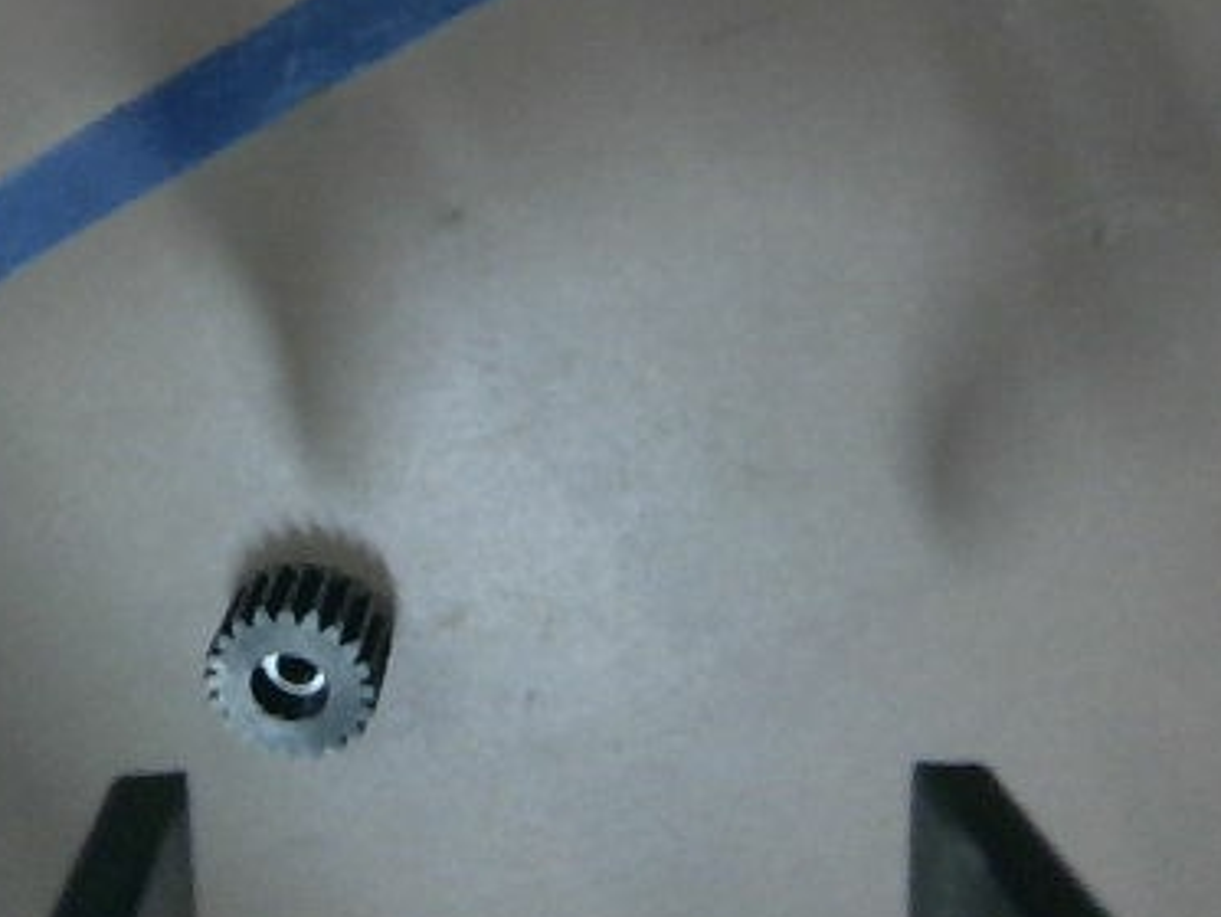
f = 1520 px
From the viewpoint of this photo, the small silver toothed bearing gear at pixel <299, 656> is 190 millimetres away.
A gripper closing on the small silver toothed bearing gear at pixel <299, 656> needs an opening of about 21 millimetres.
